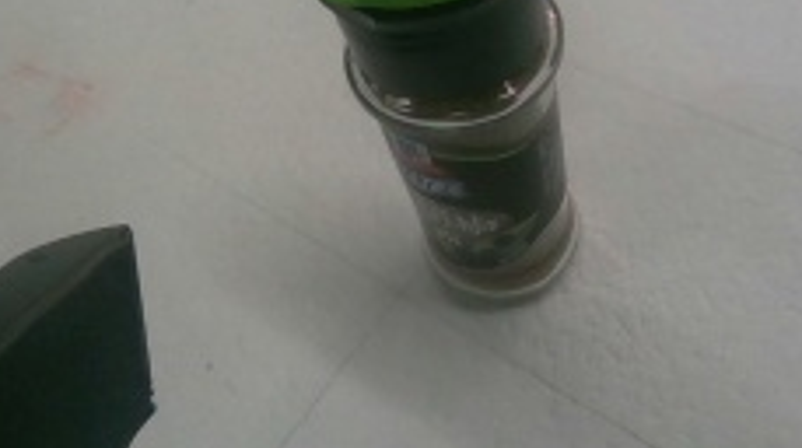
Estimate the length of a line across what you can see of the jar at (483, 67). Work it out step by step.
Real span ≈ 3.9 cm
Endpoints: (352, 83), (560, 58)
Span in pixels = √((560 - 352)² + (83 - 58)²) = 209 px
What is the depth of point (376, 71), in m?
0.130
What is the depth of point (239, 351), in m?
0.206
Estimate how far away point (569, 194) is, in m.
0.195
